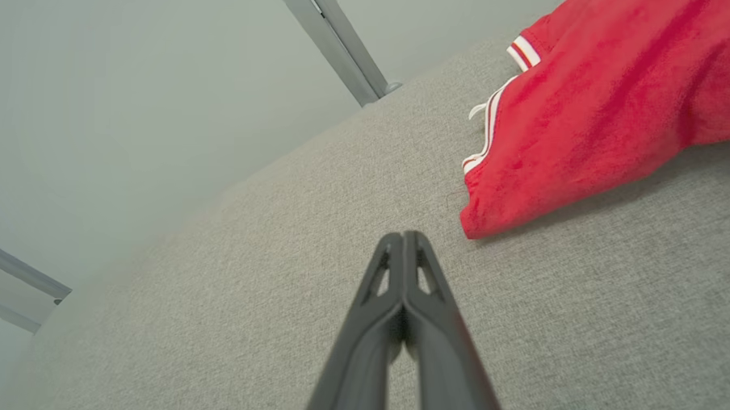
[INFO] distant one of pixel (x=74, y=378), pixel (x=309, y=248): pixel (x=74, y=378)
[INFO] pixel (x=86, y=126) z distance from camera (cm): 78.9
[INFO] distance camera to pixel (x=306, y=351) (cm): 23.7
